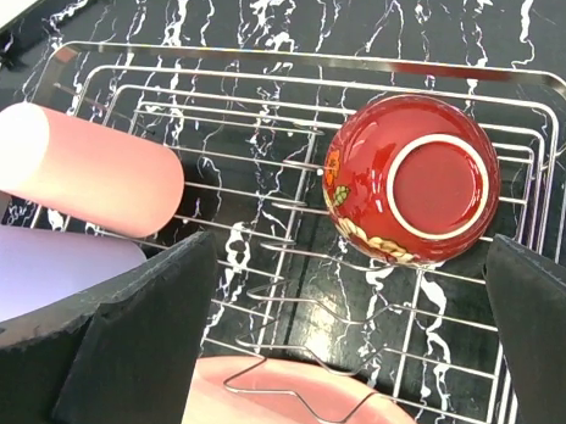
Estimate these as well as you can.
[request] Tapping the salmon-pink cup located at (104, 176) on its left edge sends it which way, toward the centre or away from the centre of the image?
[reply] Toward the centre
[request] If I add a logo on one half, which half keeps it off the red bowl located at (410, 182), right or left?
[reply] Left
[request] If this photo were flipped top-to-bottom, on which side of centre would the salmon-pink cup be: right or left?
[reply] Left
